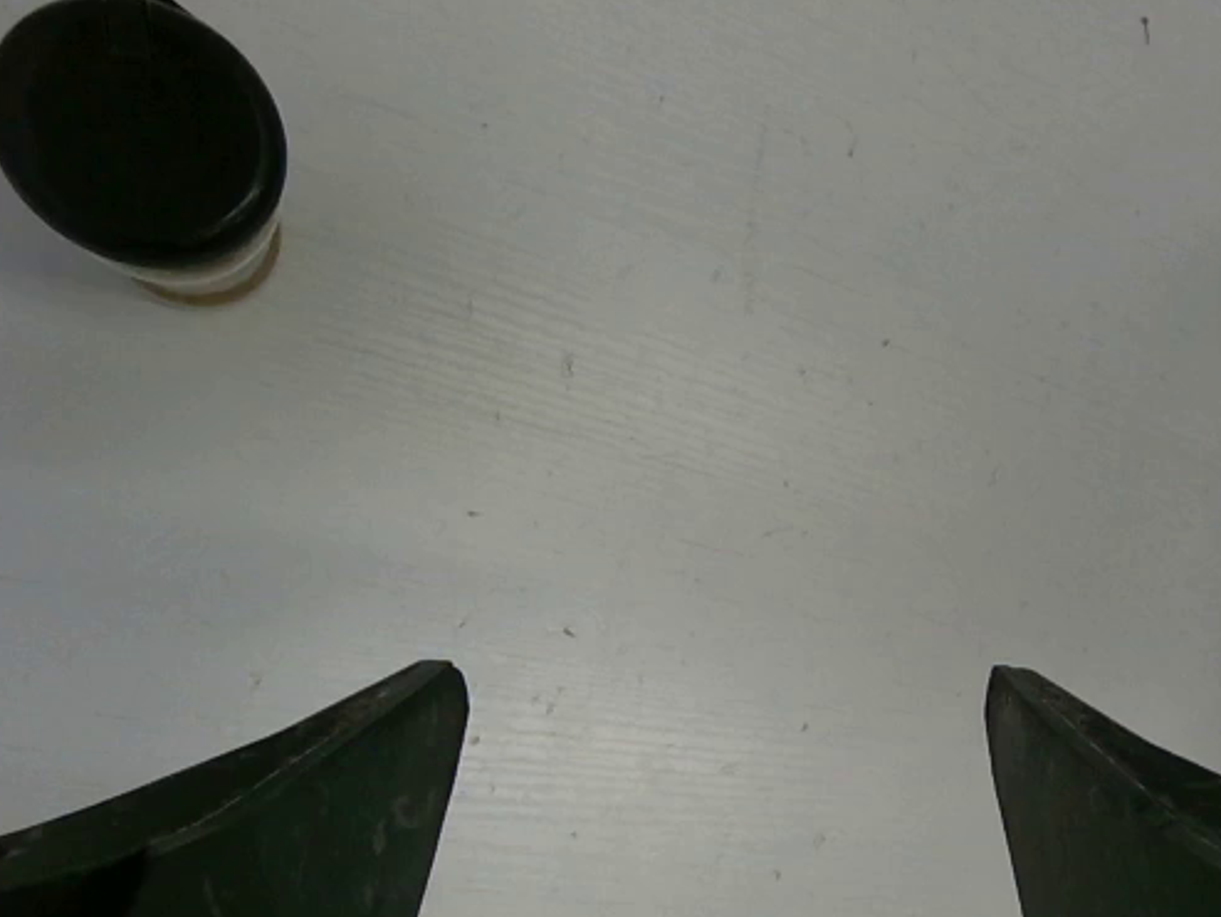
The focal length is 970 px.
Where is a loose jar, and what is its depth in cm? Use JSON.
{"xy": [137, 137], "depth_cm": 14.9}
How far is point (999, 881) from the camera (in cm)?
40.0
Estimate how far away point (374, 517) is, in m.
0.273
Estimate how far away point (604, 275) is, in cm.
29.1
